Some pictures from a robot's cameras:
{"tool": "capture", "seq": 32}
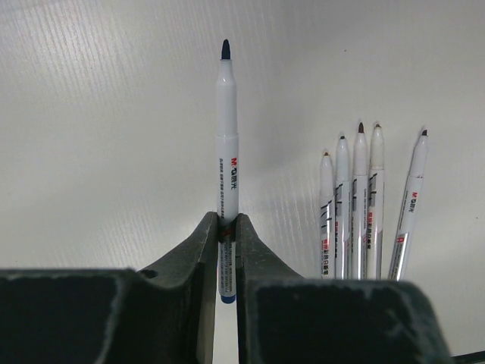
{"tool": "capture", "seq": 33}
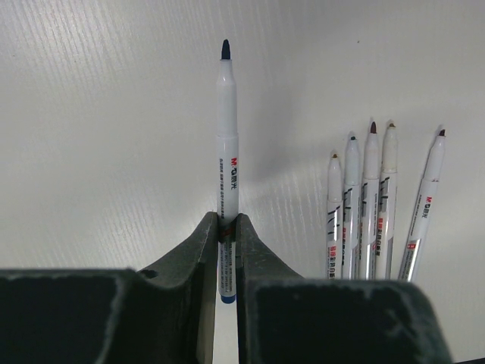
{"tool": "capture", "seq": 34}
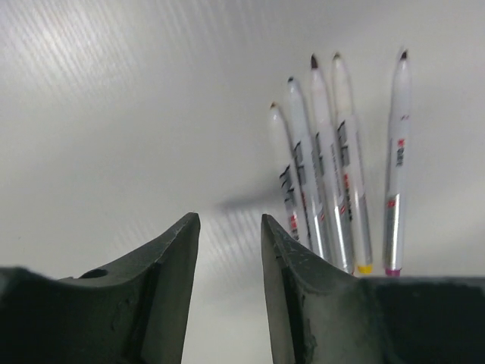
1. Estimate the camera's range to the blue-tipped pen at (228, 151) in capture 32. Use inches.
~4.7 in
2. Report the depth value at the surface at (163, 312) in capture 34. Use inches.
~3.3 in
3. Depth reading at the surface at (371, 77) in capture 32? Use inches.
~7.7 in
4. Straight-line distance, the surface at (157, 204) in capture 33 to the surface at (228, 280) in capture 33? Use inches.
~3.0 in
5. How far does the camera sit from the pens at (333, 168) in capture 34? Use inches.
~6.4 in
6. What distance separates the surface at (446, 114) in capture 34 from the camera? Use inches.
~6.3 in
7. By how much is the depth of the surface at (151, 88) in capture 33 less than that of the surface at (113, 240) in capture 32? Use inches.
1.7 in
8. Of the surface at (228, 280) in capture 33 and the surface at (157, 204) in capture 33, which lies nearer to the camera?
the surface at (228, 280) in capture 33
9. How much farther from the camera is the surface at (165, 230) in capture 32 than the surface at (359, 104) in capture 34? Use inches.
2.3 in
